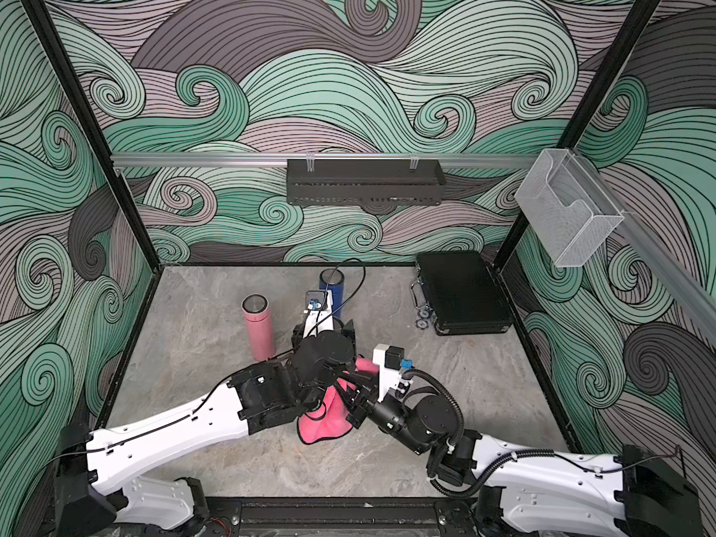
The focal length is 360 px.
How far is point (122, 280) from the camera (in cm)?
108.3
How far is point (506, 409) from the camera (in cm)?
91.1
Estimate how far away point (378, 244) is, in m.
1.224
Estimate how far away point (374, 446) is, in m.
0.850
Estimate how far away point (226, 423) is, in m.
0.447
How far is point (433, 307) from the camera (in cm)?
106.6
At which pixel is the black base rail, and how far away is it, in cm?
(236, 518), 74.4 cm
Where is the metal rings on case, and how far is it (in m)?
(419, 296), 1.146 m
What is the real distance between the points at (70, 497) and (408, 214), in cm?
105.3
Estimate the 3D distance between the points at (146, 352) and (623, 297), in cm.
117.7
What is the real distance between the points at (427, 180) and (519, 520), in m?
0.780
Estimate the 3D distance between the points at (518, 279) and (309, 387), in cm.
97.5
